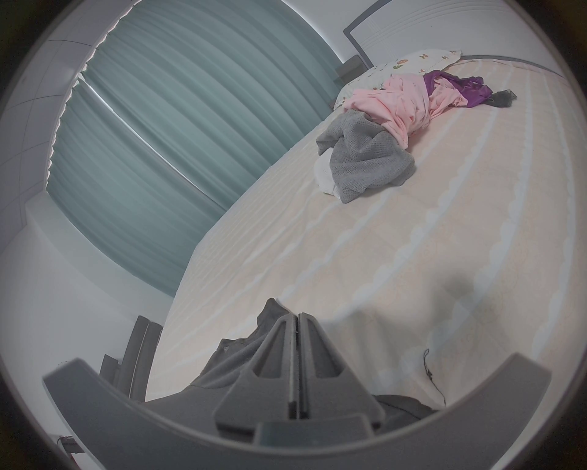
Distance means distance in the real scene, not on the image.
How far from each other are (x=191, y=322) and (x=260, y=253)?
1.068ft

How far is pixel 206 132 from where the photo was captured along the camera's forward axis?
3.369ft

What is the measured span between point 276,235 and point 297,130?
1209 mm

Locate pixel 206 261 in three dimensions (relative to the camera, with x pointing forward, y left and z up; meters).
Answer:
(0.665, 0.399, -0.123)

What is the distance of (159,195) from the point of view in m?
1.202

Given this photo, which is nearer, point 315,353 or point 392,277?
point 315,353

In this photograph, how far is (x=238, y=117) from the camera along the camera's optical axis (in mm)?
1028

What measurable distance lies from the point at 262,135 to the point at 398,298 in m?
1.379

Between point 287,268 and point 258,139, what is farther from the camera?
point 258,139

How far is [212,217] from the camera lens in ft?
4.643

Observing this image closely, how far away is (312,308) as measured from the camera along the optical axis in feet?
0.581

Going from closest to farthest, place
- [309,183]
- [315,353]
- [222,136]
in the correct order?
[315,353] → [309,183] → [222,136]

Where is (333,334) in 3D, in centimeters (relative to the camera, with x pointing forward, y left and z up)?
(14.2, -4.0, -10.0)

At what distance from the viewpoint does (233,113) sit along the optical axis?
1.003 metres

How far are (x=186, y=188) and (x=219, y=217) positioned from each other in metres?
0.406

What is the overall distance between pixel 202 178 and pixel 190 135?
377mm

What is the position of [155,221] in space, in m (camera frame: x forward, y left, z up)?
(1.325, 1.434, 0.140)

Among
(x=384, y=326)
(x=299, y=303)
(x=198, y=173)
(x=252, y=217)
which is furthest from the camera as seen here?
(x=198, y=173)

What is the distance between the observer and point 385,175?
18.9 centimetres

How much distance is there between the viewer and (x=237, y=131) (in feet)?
3.549

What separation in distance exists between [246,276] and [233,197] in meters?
1.180

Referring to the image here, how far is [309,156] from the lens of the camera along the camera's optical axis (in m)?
0.547

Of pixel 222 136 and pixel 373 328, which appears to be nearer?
pixel 373 328
